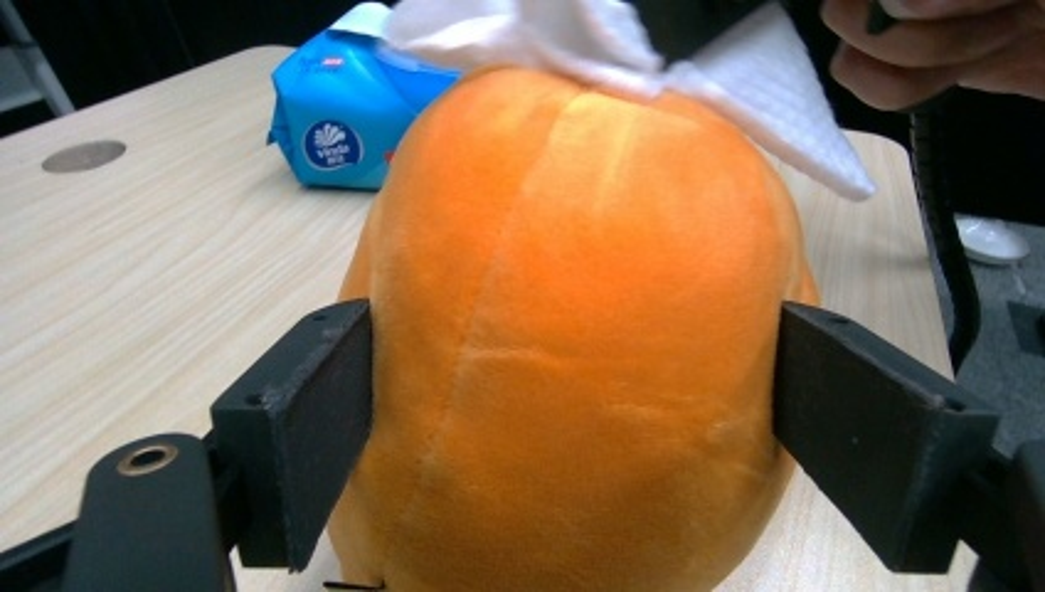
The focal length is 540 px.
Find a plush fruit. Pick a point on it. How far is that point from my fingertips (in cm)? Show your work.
Where the fingertips would meet: pixel (568, 331), depth ≈ 11.4 cm
Plush fruit: pixel (580, 334), depth ≈ 7.3 cm
Forward = object depth - fingertip depth = 7.3 - 11.4 = -4.1 cm
Right of the fingertips ≈ -0.2 cm
Down from the fingertips ≈ -0.2 cm
Straight-line distance = √(forward² + right² + down²) = √((-4.1)² + (-0.2)² + (-0.2)²) = 4.1 cm
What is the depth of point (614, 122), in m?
0.094
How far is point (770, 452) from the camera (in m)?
0.087
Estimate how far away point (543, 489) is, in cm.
7.3
